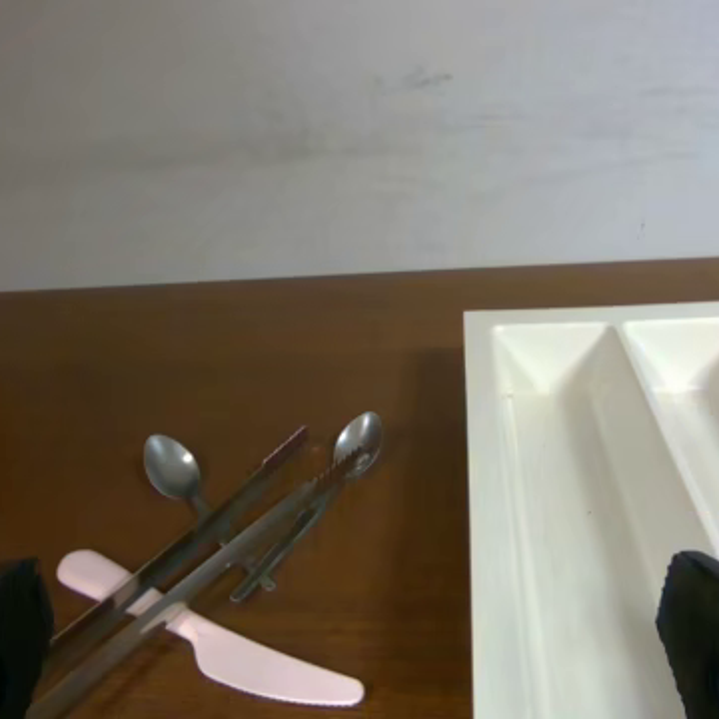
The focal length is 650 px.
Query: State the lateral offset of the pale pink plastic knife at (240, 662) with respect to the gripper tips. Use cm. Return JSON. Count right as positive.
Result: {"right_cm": -5.1}
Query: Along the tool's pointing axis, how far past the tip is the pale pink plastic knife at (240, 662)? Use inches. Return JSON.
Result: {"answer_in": 4.7}
